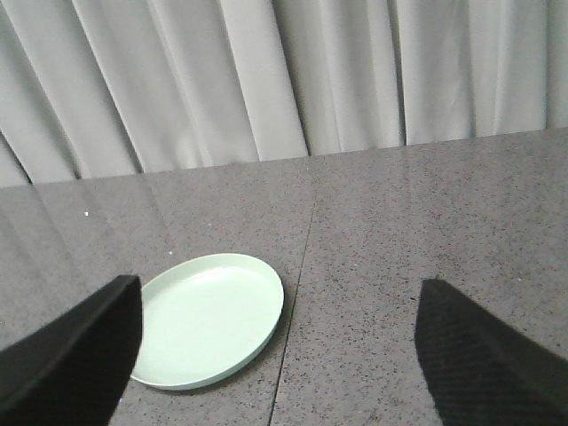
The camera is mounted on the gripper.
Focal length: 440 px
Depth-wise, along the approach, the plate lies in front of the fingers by 31.4cm.
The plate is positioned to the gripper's left.
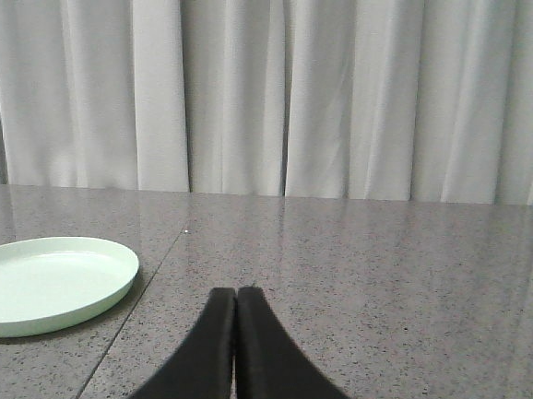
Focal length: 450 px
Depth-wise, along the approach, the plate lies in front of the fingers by 28.7cm.
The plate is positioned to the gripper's left.
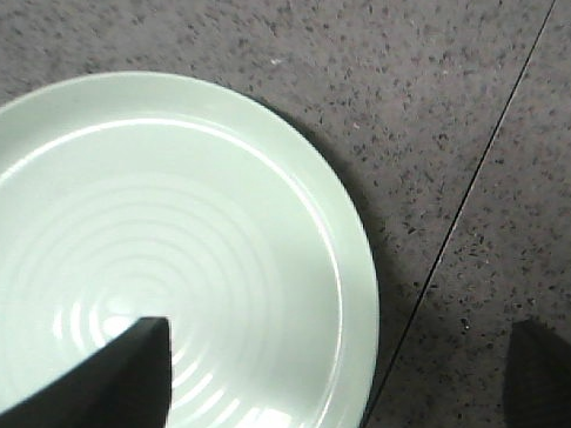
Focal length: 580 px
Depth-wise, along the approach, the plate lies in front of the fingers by 12.2cm.
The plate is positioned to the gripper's left.
